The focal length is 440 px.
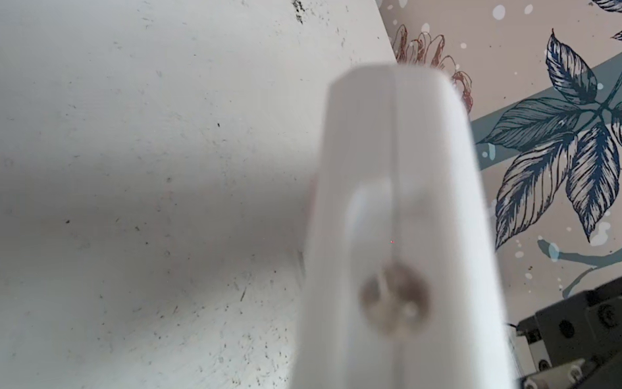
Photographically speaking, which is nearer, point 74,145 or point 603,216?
point 74,145

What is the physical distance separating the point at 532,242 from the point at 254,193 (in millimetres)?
567

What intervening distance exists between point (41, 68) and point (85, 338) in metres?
0.147

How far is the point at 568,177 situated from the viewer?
2.267 feet

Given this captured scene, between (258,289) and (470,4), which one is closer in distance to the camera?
(258,289)

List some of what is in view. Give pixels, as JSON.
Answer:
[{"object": "remote control", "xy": [403, 299]}]

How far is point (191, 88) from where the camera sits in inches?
14.91

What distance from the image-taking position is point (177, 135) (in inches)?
13.98

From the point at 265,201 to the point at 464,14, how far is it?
56.7cm

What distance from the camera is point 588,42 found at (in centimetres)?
63.7

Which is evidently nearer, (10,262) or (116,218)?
(10,262)

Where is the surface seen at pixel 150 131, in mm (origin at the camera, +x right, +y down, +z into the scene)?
(-108, -44, 337)

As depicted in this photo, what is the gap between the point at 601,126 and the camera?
2.120ft

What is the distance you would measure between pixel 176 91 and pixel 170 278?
0.135 m

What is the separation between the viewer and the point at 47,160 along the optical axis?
28.1cm

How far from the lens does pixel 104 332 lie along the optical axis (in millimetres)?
280

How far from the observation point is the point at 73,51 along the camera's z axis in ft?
1.020

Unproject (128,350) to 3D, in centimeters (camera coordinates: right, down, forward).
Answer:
(-9.8, 7.9, 28.6)
